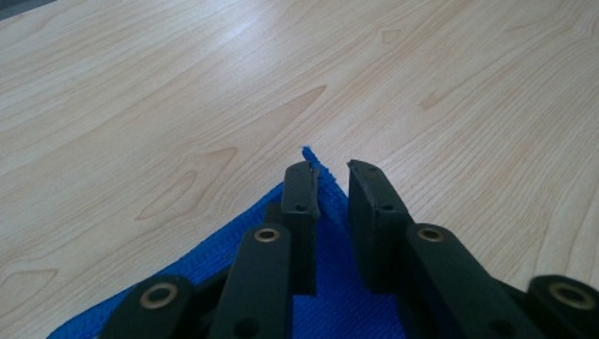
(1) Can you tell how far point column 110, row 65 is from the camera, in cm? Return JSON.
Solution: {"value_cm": 19.6}
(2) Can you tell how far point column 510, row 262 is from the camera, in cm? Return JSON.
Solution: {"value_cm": 15.0}
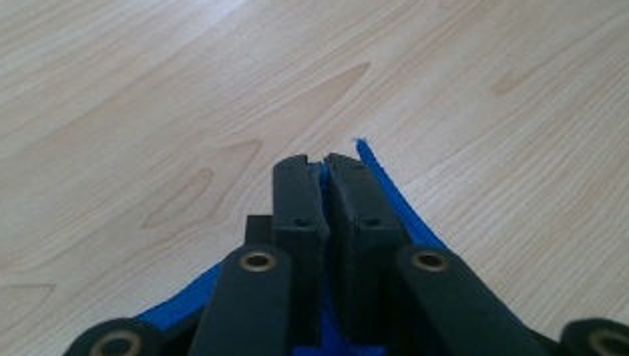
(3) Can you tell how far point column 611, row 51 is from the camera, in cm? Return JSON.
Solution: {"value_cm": 24.5}
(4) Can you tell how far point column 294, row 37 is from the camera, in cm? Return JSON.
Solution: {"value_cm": 22.5}
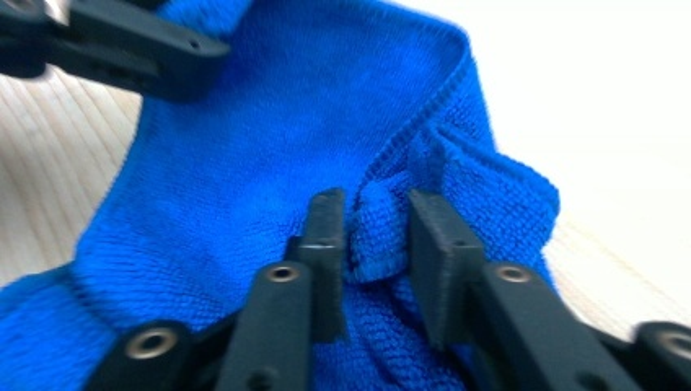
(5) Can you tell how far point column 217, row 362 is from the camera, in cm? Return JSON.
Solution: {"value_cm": 6.3}
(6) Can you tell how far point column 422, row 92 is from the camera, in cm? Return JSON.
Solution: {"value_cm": 12.6}
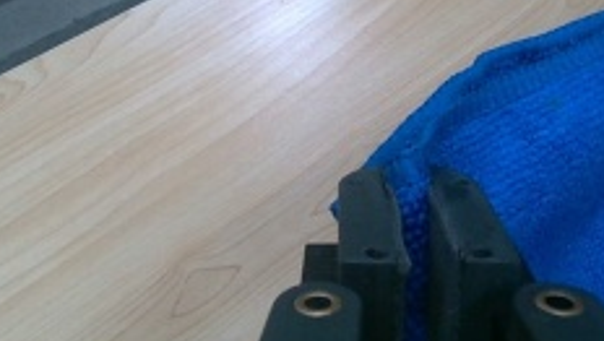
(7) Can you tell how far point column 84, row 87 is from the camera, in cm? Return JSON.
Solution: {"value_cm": 30.6}
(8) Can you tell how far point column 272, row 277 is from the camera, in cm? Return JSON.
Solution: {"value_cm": 22.4}
